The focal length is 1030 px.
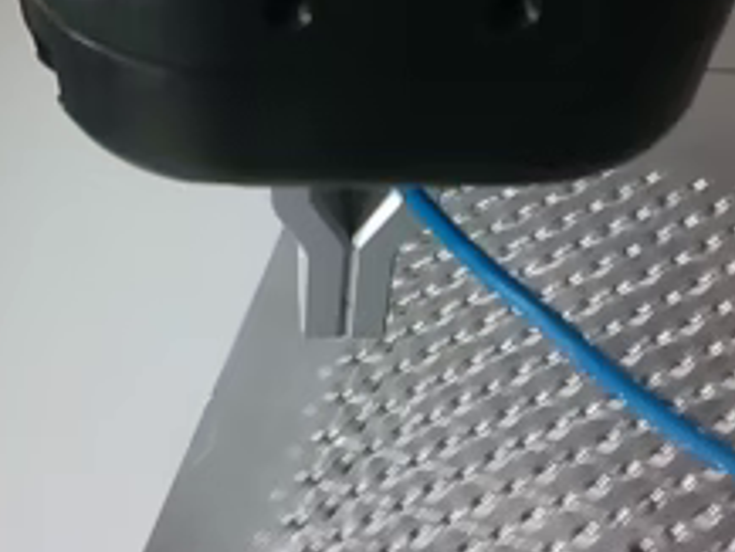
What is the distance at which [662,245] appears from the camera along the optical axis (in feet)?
1.529

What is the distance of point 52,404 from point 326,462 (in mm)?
950

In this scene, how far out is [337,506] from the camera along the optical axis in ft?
1.417

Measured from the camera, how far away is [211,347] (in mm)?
1313

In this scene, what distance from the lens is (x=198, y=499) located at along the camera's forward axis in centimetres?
44.6

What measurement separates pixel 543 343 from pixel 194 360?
2.975 feet

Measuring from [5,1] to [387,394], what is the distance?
1.549 meters

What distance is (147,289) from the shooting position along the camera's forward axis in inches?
54.14

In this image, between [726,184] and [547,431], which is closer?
[547,431]

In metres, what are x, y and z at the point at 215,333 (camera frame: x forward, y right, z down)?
(1.322, -0.197, 0.075)

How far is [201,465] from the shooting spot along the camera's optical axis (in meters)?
0.453

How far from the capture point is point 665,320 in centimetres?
44.7

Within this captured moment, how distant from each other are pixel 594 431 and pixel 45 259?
1150mm

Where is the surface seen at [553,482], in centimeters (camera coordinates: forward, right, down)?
(42.0, 7.4, 8.2)

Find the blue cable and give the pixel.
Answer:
(624, 391)

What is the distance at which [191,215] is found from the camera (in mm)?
1432

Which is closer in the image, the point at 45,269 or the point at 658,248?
the point at 658,248

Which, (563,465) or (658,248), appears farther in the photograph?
(658,248)
